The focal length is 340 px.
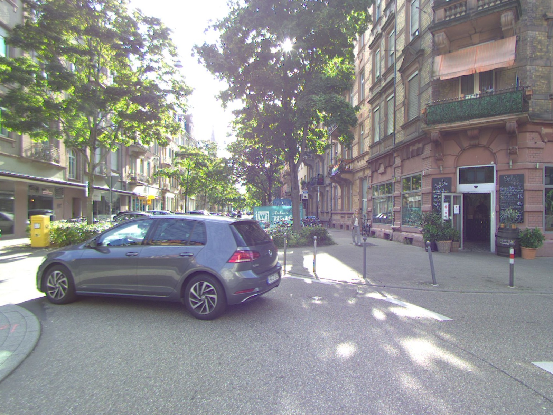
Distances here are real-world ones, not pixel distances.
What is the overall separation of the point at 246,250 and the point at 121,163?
33.1m

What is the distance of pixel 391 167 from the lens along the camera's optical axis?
1685 centimetres

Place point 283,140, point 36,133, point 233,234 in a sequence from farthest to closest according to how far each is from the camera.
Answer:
point 36,133 → point 283,140 → point 233,234

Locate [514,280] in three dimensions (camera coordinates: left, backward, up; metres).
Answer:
(-5.26, -7.24, -1.54)

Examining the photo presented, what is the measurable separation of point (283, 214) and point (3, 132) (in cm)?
1625

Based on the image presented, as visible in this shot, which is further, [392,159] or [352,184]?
[352,184]

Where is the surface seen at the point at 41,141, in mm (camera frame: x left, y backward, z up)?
(13936, -21025, 3752)

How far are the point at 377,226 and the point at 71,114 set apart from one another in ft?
57.7

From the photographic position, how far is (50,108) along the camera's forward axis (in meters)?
15.3

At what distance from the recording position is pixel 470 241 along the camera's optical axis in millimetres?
13720

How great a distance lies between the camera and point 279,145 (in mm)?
16581

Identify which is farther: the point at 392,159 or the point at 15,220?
the point at 15,220

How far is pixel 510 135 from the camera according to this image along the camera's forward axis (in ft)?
36.8

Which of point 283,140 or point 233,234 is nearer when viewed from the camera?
point 233,234

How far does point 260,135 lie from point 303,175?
33.2m

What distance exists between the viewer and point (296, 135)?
17.9 meters

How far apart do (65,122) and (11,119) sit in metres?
2.39

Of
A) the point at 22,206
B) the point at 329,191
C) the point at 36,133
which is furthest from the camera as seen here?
the point at 329,191

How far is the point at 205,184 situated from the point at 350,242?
37.9 meters

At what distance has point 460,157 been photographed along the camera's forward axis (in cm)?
1266

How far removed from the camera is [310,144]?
17.3 m

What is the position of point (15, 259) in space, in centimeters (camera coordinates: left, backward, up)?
(771, -1048, -149)

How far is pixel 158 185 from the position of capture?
153 ft
